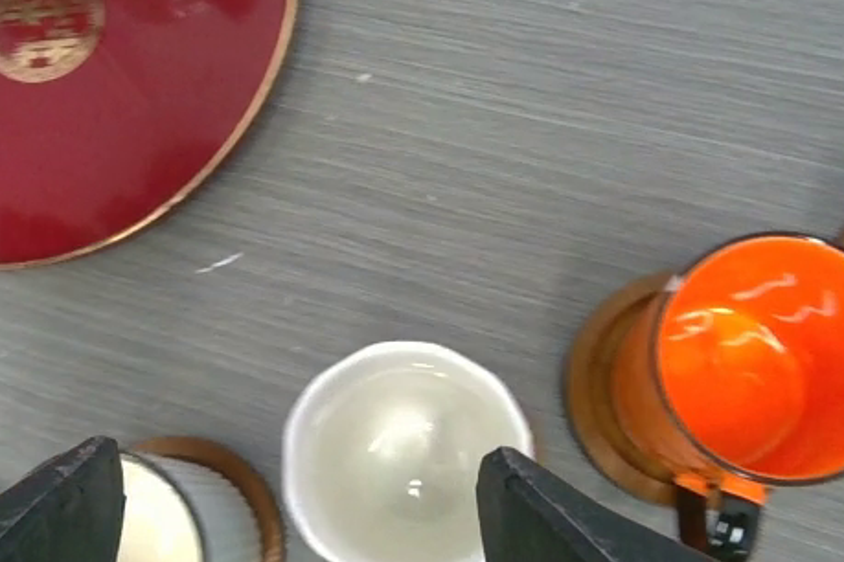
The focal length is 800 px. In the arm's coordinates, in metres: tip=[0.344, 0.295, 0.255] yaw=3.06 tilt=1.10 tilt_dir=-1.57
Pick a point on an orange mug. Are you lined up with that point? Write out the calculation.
Orange mug: at (764, 373)
Going straight down, the gripper lands at: (366, 499)
Gap right in the image ~ 0.167 m
Gap up in the image ~ 0.058 m
Image right, in the arm's axes = (cos(yaw), sin(yaw)) = (cos(3.06), sin(3.06)) = (-0.997, 0.082)
Image up, in the arm's axes = (-sin(yaw), cos(yaw)) = (-0.082, -0.997)
Move = gap right * image right + gap up * image up = 0.167 * (-0.997, 0.082) + 0.058 * (-0.082, -0.997) = (-0.171, -0.044) m
New position = tip + move = (0.344, 0.295) + (-0.171, -0.044) = (0.173, 0.251) m
Length of the move = sqrt((-0.171)**2 + (-0.044)**2) = 0.177 m
Lined up (within 0.02 m)? 0.177 >= 0.02, so no
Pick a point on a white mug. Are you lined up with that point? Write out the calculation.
White mug: at (401, 415)
Going straight down, the gripper lands at: (366, 499)
Gap right in the image ~ 0.013 m
Gap up in the image ~ 0.029 m
Image right, in the arm's axes = (cos(yaw), sin(yaw)) = (cos(3.06), sin(3.06)) = (-0.997, 0.082)
Image up, in the arm's axes = (-sin(yaw), cos(yaw)) = (-0.082, -0.997)
Move = gap right * image right + gap up * image up = 0.013 * (-0.997, 0.082) + 0.029 * (-0.082, -0.997) = (-0.015, -0.028) m
New position = tip + move = (0.344, 0.295) + (-0.015, -0.028) = (0.329, 0.267) m
Length of the move = sqrt((-0.015)**2 + (-0.028)**2) = 0.032 m
Lined up (within 0.02 m)? 0.032 >= 0.02, so no
